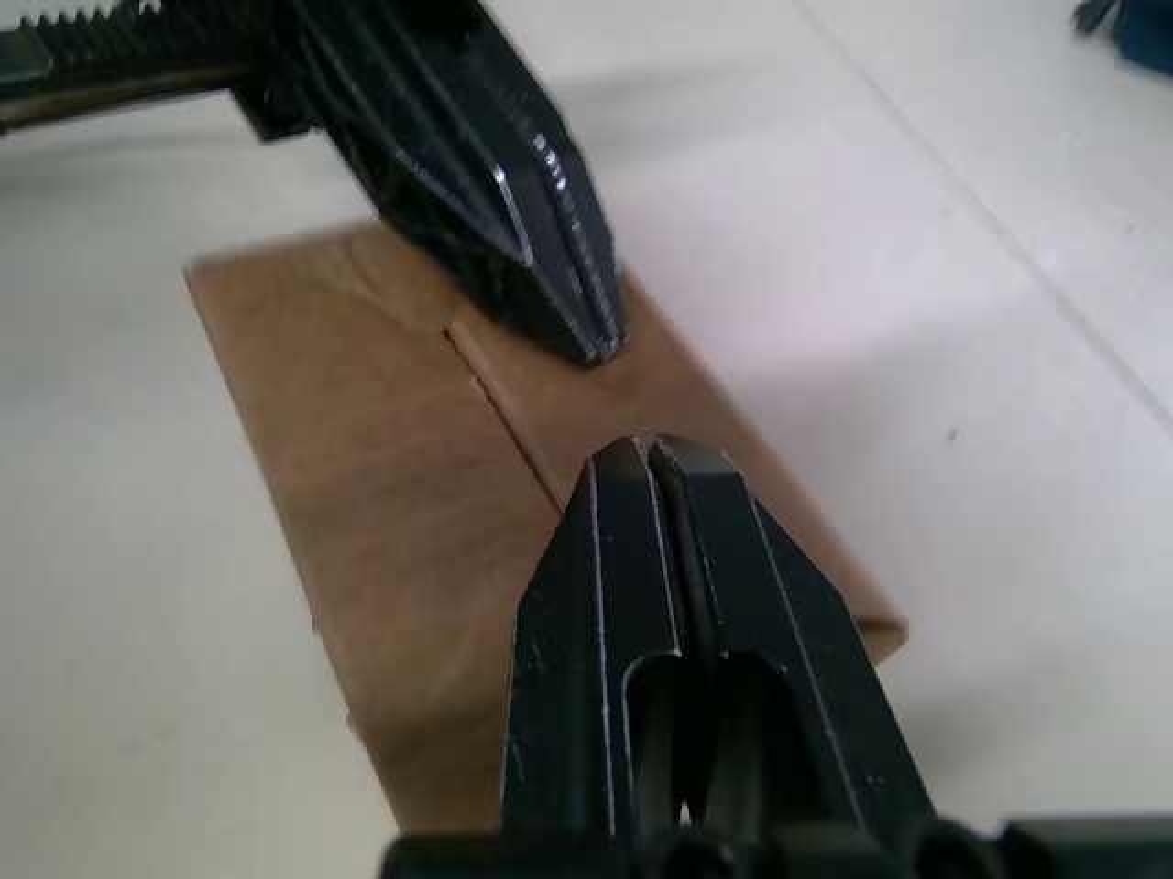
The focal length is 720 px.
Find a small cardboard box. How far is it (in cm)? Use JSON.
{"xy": [422, 440], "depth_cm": 11.0}
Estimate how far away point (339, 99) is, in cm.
11.1
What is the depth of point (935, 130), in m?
0.252
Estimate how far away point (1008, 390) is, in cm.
19.2
